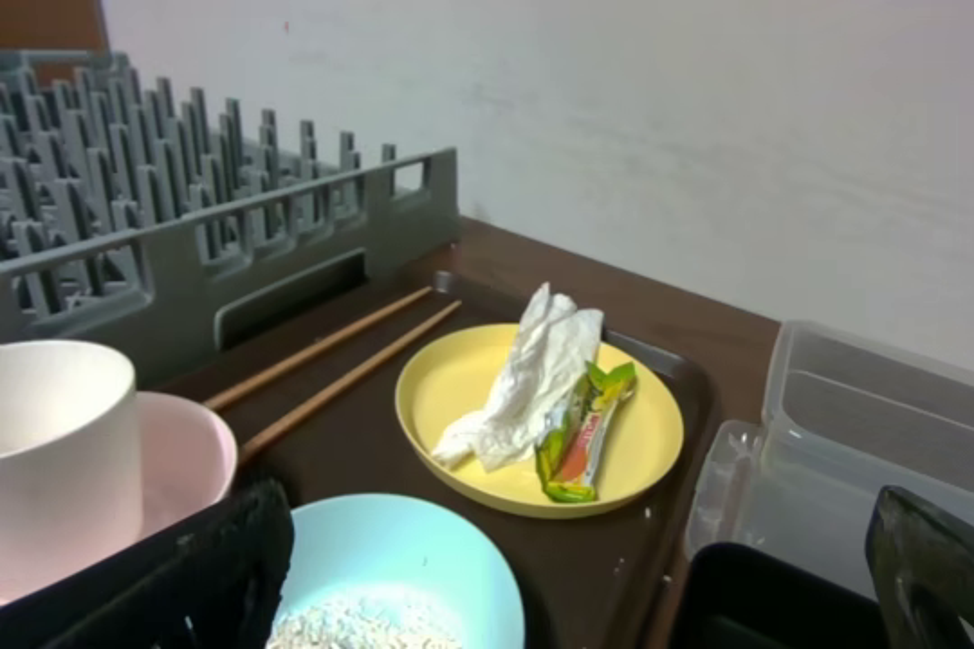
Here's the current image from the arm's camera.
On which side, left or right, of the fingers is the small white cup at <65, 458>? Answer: Left
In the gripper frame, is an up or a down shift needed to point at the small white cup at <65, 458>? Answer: Down
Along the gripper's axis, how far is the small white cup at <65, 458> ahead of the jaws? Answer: Roughly 93 mm
